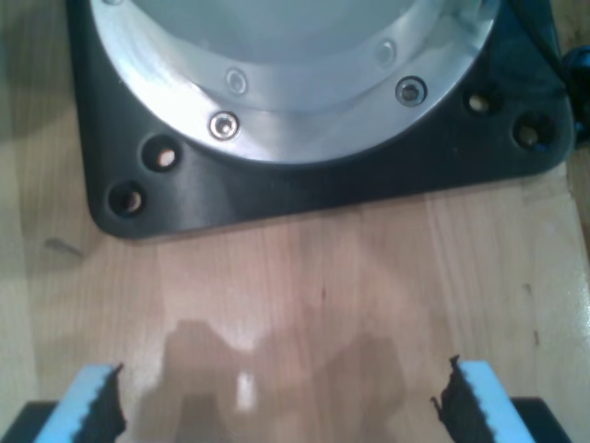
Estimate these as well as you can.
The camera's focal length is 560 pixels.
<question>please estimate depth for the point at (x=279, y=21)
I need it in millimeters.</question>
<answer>90 mm</answer>
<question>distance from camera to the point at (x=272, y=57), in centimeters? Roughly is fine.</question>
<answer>10 cm</answer>
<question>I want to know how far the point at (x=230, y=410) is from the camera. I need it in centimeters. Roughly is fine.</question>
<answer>17 cm</answer>
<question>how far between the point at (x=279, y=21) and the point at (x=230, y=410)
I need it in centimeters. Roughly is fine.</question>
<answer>12 cm</answer>
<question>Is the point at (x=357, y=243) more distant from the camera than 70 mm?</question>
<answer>yes</answer>
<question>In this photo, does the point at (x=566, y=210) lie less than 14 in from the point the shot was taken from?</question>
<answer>yes</answer>
